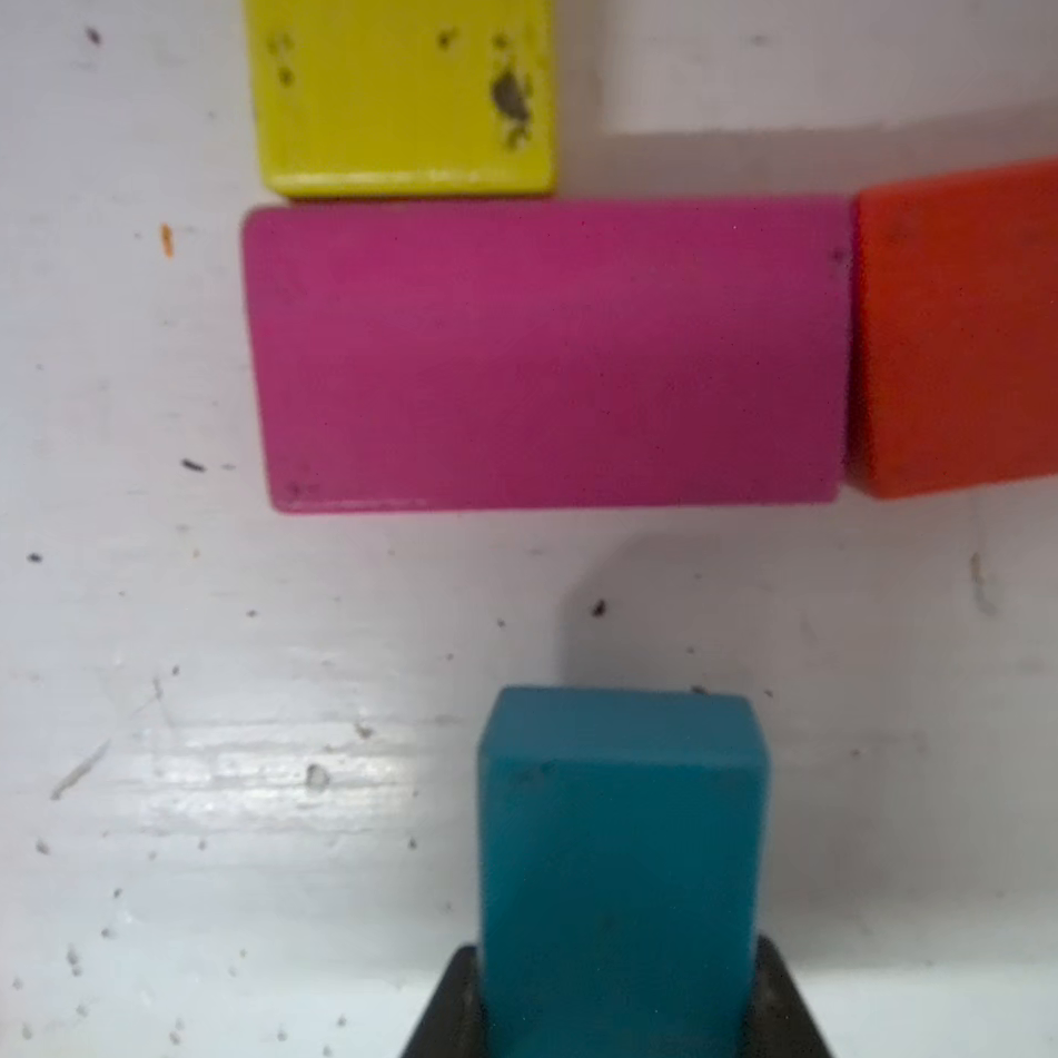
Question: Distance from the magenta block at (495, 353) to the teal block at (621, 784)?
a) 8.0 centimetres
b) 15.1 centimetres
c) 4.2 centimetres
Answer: c

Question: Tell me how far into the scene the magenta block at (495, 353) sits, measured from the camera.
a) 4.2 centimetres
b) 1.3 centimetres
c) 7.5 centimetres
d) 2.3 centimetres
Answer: c

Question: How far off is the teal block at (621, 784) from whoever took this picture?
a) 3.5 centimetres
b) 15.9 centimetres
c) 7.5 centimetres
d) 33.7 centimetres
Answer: c

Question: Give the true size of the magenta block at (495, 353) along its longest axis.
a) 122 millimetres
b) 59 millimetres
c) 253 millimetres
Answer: b

